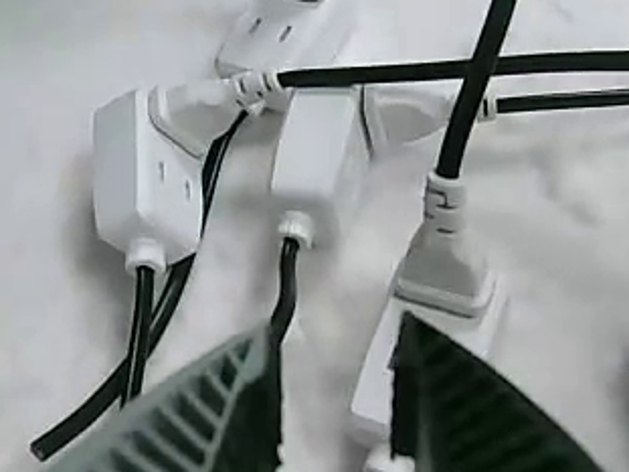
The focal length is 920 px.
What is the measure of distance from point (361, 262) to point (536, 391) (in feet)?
0.18

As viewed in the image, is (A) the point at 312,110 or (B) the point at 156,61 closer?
(A) the point at 312,110

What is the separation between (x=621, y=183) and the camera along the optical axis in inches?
9.42

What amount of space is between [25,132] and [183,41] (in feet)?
0.19

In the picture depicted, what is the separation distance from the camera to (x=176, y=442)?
0.334 ft

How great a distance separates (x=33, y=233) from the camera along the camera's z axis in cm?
26.7

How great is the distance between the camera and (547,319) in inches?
8.91

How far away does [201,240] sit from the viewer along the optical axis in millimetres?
255

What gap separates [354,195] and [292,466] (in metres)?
0.07

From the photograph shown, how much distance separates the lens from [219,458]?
10.0 cm

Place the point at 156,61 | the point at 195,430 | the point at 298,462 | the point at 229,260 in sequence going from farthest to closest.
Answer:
the point at 156,61 → the point at 229,260 → the point at 298,462 → the point at 195,430

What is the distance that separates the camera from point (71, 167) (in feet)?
0.91

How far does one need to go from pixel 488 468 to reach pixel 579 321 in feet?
0.43

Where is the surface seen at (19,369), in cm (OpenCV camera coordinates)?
(-7.8, 3.5, 24.6)

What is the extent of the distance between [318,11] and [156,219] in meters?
0.08

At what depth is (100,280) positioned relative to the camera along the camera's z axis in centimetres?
25.5

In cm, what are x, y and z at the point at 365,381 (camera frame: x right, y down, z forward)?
(1.1, 3.3, 21.2)

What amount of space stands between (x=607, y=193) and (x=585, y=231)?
0.042 ft

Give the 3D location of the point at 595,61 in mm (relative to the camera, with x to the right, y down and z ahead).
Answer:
(77, -48, 250)

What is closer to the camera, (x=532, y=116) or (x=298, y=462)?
(x=298, y=462)

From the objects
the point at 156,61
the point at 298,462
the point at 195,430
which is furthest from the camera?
the point at 156,61

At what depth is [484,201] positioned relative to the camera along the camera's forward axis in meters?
0.24
